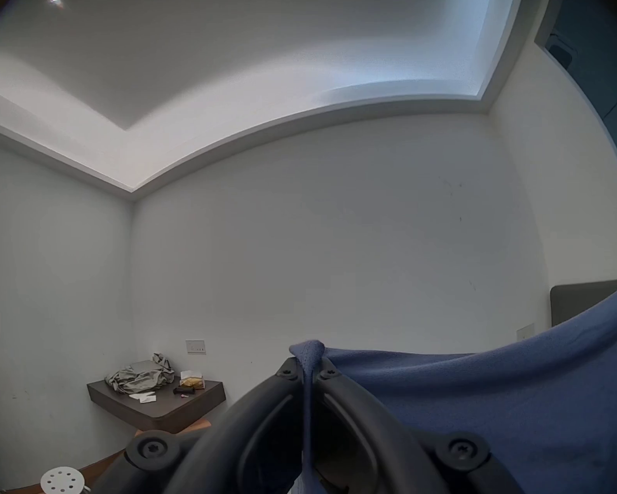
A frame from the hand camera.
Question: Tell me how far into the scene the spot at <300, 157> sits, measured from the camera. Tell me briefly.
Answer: The spot at <300, 157> is at a depth of 140.8 cm.

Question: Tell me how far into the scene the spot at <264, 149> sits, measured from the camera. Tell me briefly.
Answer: The spot at <264, 149> is at a depth of 149.2 cm.

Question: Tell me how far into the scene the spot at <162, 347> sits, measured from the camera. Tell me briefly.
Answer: The spot at <162, 347> is at a depth of 137.7 cm.

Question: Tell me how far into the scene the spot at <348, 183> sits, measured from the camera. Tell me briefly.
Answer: The spot at <348, 183> is at a depth of 129.9 cm.

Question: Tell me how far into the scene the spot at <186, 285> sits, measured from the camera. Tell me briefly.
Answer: The spot at <186, 285> is at a depth of 141.4 cm.

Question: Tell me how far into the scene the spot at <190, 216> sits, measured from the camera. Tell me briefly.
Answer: The spot at <190, 216> is at a depth of 152.1 cm.

